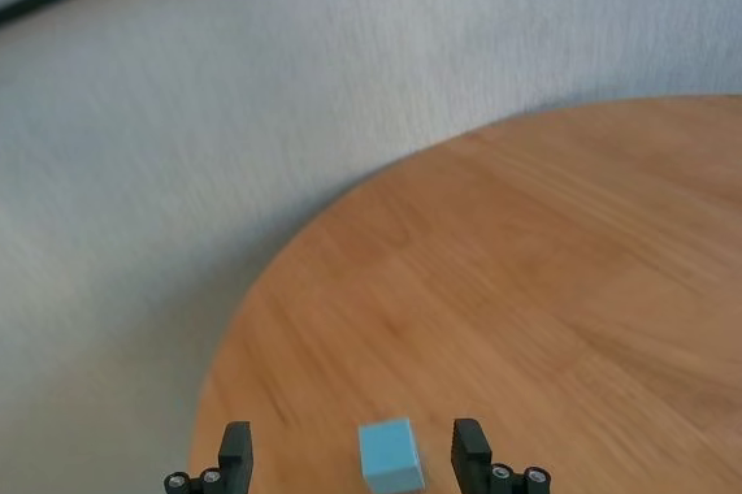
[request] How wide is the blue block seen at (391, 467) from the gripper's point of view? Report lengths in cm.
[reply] 3.1
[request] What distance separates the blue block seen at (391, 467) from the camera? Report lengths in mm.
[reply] 276
